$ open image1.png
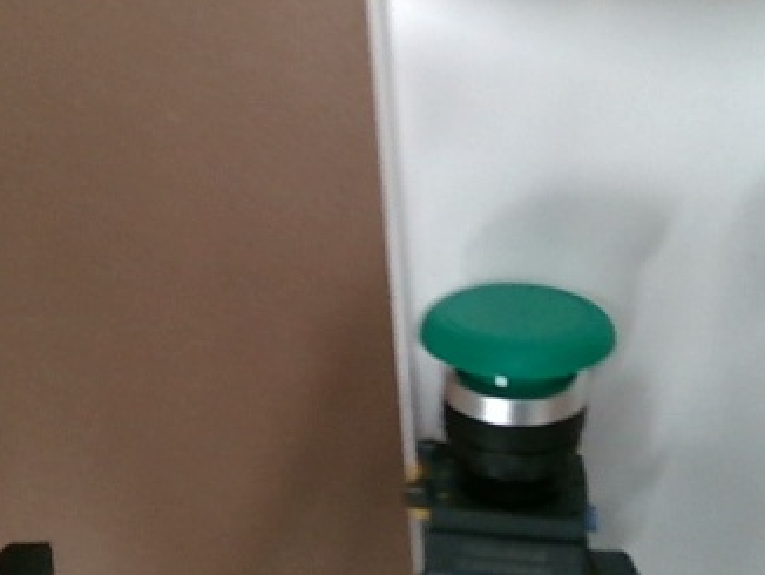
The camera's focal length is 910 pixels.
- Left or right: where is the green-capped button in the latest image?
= right
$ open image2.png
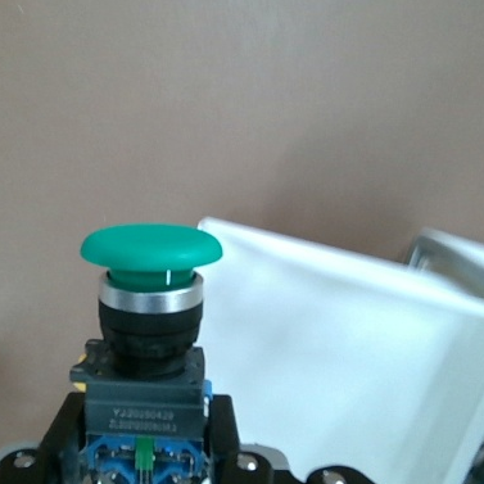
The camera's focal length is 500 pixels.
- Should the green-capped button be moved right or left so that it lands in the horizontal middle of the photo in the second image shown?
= right
